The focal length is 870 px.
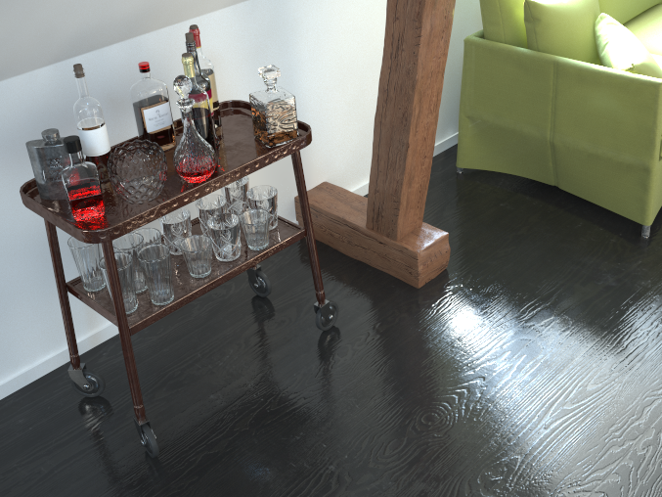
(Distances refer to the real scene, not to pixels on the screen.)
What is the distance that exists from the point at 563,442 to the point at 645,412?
28 centimetres

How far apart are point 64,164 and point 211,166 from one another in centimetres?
37

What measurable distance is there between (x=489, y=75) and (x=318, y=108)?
717 mm

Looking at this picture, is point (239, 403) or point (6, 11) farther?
point (239, 403)

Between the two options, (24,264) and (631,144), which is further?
(631,144)

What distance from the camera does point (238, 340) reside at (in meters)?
2.87

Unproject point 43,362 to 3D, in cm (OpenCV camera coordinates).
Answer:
(-91, 36, 277)

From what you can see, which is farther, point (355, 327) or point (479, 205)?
point (479, 205)

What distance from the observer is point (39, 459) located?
8.12 ft

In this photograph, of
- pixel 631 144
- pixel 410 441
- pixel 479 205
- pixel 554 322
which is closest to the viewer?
pixel 410 441

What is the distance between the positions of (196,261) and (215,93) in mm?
506

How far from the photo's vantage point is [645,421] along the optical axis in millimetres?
2442

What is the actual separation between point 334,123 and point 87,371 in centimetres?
136

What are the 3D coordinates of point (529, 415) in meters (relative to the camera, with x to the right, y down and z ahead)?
(0.57, 0.48, 2.49)

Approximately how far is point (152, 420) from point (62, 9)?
1.18 m

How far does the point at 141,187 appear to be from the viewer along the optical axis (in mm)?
2157

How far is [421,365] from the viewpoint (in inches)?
107

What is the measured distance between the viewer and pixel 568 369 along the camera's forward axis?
265 cm

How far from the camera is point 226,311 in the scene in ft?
9.89

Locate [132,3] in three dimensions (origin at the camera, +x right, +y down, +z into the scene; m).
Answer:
(-0.55, -0.68, 2.43)

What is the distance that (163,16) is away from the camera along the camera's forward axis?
102 inches

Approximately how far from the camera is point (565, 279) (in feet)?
9.99

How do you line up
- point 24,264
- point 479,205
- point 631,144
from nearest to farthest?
1. point 24,264
2. point 631,144
3. point 479,205
